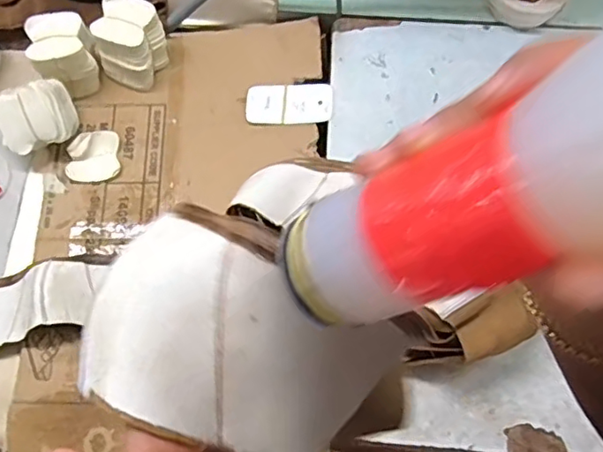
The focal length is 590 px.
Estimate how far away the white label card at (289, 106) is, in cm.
72.0
